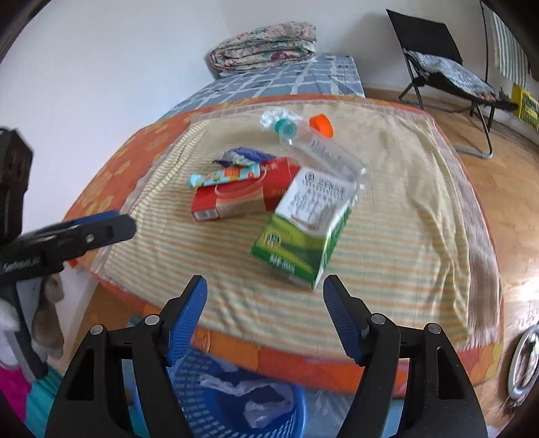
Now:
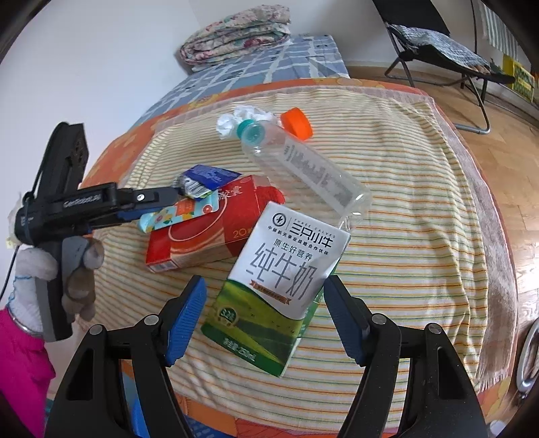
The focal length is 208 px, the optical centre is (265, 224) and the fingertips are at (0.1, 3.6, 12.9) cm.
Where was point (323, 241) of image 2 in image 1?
[340, 191]
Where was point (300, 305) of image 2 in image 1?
[326, 231]
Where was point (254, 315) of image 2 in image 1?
[293, 239]
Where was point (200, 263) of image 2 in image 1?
[241, 213]
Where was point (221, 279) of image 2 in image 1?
[259, 226]
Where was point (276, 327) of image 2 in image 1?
[310, 246]
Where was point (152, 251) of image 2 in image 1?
[198, 202]
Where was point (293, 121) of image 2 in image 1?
[320, 124]
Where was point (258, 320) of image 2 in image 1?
[296, 242]
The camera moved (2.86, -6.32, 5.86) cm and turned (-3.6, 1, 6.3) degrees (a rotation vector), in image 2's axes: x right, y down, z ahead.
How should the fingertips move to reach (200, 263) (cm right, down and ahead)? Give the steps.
In image 1: (241, 213)
Lens distortion: small
Without the rotation = (241, 213) rotated by (3.6, -1, -6.3) degrees = (235, 203)
Parallax in y = 203 - 263 = -60 px
Pixels from centre = 203 - 224 = -21 px
Depth = (focal length × move down - pixels from centre × move ahead) / parallax = (208 × (-6.32) - (-21) × 5.86) / (-60) = (-1314.56 - (-123.06)) / (-60) = -1191.5 / (-60) = 19.9 cm
Right of the camera ≈ -6.4 cm
Down from the camera ≈ 3.9 cm
Offset = (right, down, depth) - fingertips = (-6.4, 3.9, 19.9) - (0.1, 3.6, 12.9) = (-6.5, 0.3, 7.0) cm
Between the fingers? no
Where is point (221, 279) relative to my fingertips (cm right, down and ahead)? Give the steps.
In image 1: (259, 226)
Lens distortion: small
Without the rotation = (259, 226) rotated by (3.6, -1, -6.3) degrees = (255, 214)
Parallax in y = 214 - 279 = -65 px
Pixels from centre = 214 - 224 = -10 px
Depth = (focal length × move down - pixels from centre × move ahead) / parallax = (208 × (-6.32) - (-10) × 5.86) / (-65) = (-1314.56 - (-58.6)) / (-65) = -1255.96 / (-65) = 19.3 cm
Right of the camera ≈ -4.2 cm
Down from the camera ≈ 5.4 cm
Offset = (right, down, depth) - fingertips = (-4.2, 5.4, 19.3) - (0.1, 3.6, 12.9) = (-4.3, 1.8, 6.4) cm
Between the fingers? no
